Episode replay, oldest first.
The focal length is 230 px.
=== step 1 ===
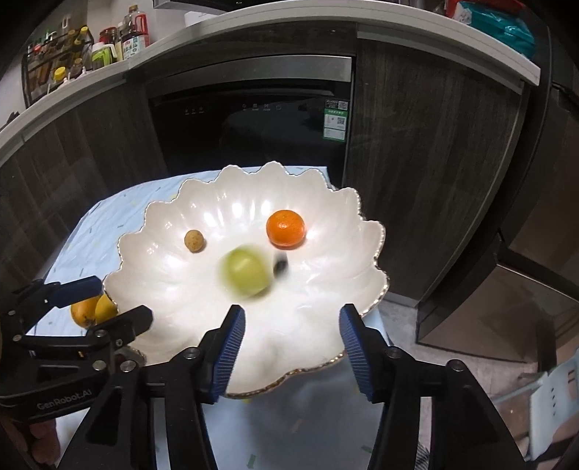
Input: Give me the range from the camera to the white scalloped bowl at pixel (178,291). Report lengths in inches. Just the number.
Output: 9.1
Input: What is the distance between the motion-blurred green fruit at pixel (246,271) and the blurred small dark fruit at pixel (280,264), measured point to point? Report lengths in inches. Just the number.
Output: 2.5
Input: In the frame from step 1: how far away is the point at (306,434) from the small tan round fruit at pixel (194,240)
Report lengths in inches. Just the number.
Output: 9.5
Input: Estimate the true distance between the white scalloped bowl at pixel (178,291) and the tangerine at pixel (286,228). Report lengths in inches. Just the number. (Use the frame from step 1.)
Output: 5.6
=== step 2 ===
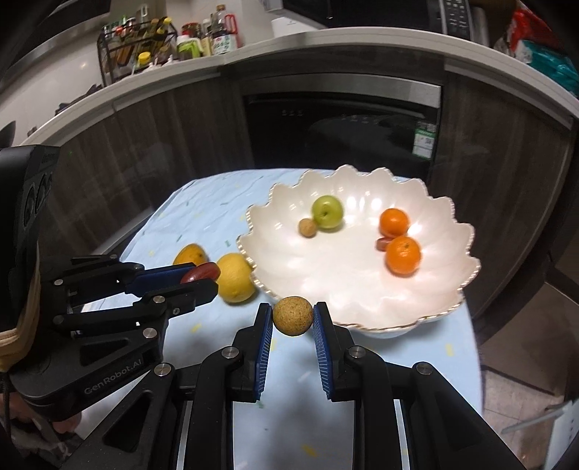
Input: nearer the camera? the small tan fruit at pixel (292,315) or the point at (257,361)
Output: point at (257,361)
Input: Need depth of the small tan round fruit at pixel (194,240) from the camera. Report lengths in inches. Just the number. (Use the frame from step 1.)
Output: 10.3
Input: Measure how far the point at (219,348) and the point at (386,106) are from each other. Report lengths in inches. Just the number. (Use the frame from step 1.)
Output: 16.7
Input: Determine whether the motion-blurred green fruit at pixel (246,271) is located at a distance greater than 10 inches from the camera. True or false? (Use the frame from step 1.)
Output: false
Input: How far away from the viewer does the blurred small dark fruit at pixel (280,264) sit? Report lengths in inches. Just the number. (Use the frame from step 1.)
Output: 10.0
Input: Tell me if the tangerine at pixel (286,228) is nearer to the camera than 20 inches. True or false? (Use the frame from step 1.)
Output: true
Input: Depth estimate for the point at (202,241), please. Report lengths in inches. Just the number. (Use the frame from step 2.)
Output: 14.0
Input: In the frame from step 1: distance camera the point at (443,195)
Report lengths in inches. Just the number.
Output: 15.3
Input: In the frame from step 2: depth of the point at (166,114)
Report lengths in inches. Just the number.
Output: 20.1
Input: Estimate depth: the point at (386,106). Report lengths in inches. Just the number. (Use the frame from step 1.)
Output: 13.0
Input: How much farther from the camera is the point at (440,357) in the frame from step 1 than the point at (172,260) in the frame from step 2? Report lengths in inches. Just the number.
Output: 8.9
